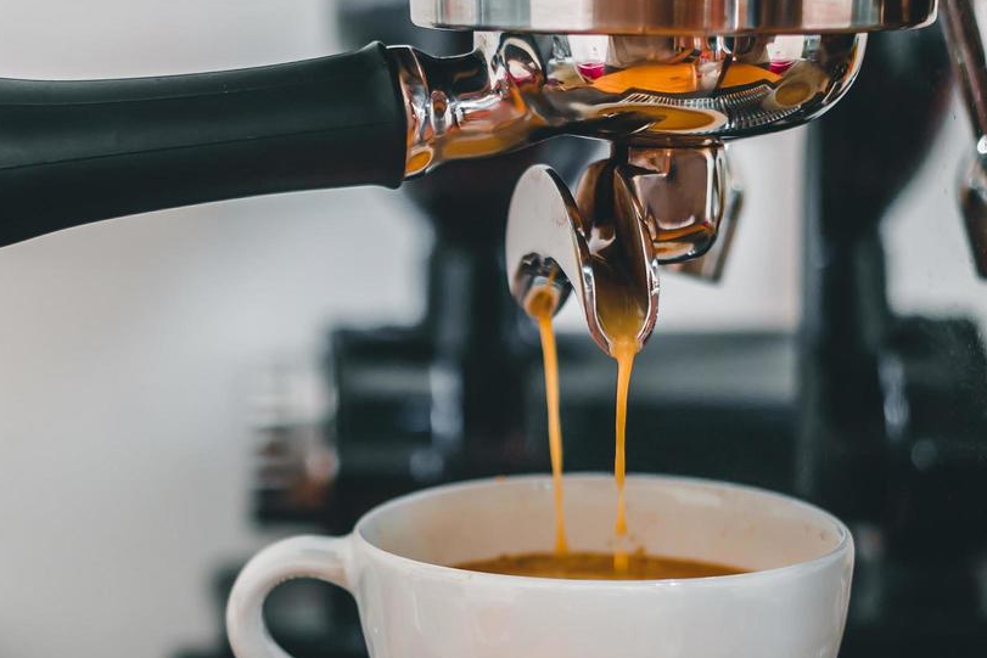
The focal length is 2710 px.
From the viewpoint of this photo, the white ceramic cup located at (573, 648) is 19.9 inches away.
